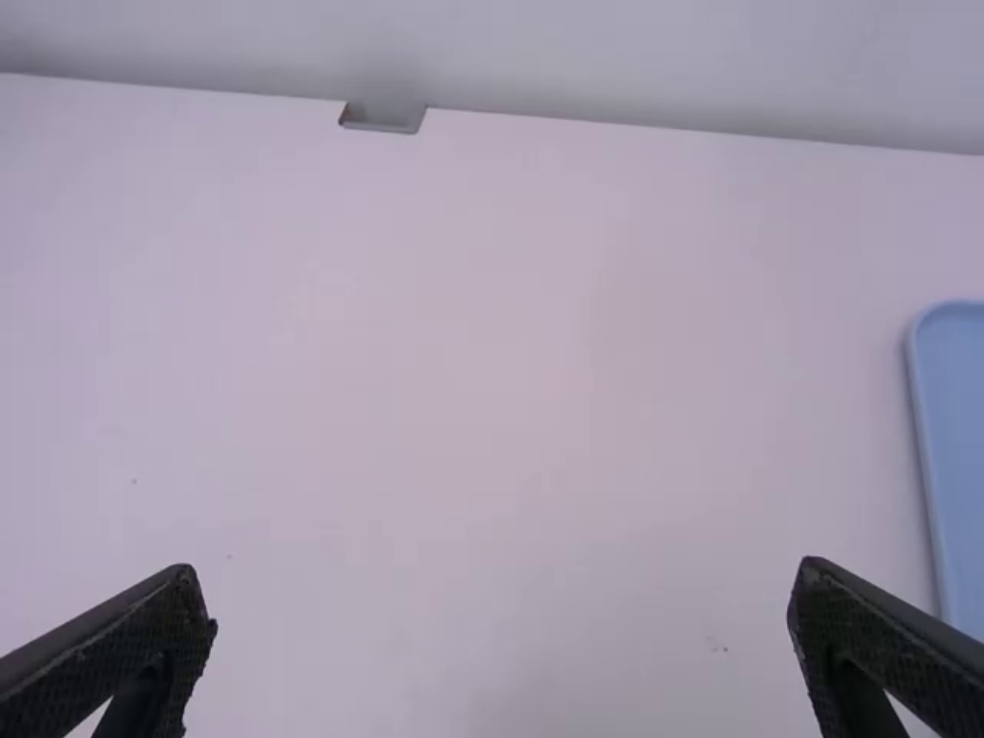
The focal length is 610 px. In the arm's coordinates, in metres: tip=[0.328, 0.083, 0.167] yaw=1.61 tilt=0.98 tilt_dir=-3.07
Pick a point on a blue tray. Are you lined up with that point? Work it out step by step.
Blue tray: at (944, 346)
Where the gripper would land if lowered vertically: (525, 681)
Error right in the image ≈ 0.243 m
Error up in the image ≈ 0.166 m
Image right, in the arm's axes = (cos(yaw), sin(yaw)) = (cos(1.61), sin(1.61)) = (-0.039, 0.999)
Image up, in the arm's axes = (-sin(yaw), cos(yaw)) = (-0.999, -0.039)
Move = error right × image right + error up × image up = 0.243 × (-0.039, 0.999) + 0.166 × (-0.999, -0.039) = (-0.175, 0.236) m
Target = tip + move = (0.328, 0.083) + (-0.175, 0.236) = (0.153, 0.319) m
Length of the move = √((-0.175)² + 0.236²) = 0.294 m
Lined up (within 0.02 m)? 0.294 ≥ 0.02, so no
